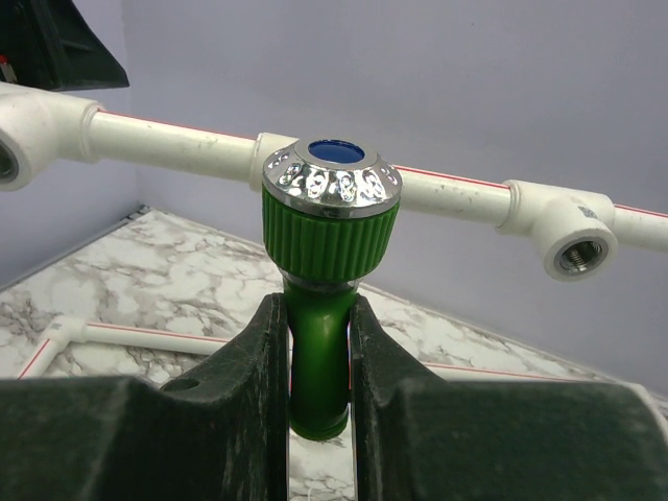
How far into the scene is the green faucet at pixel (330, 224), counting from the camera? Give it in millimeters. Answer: The depth is 101 millimeters.
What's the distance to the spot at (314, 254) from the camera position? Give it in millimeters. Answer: Estimated at 107 millimeters.
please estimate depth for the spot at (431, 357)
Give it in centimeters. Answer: Looks like 66.8 centimeters.
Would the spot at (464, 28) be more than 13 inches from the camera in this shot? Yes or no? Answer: Yes.
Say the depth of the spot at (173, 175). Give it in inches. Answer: That's 33.2 inches.
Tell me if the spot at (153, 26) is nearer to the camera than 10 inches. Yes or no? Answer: No.
